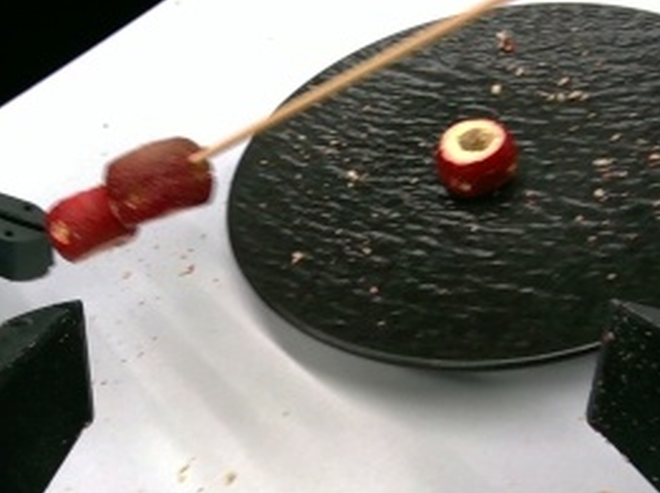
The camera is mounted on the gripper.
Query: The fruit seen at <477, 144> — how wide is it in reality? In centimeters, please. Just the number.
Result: 3.0
